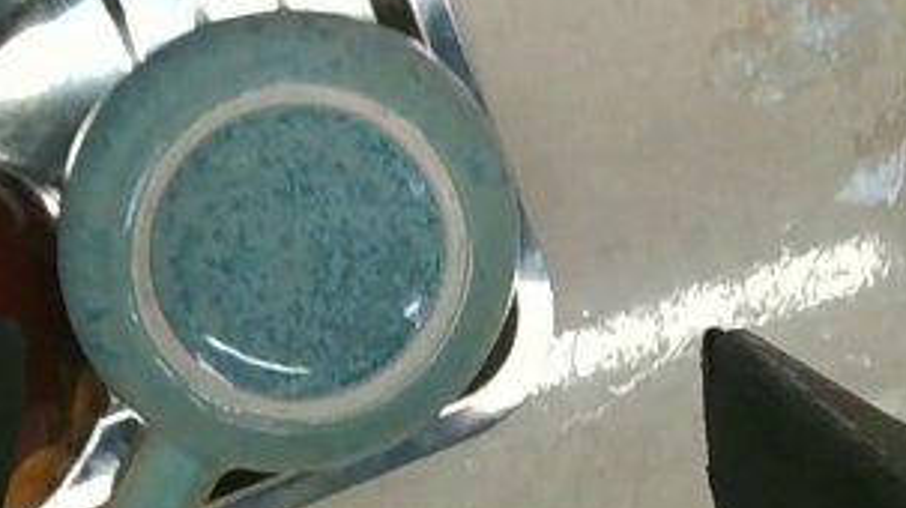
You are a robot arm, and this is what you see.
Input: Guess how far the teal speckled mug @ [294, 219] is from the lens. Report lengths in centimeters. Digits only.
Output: 25
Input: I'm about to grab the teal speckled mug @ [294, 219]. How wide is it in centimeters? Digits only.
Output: 10
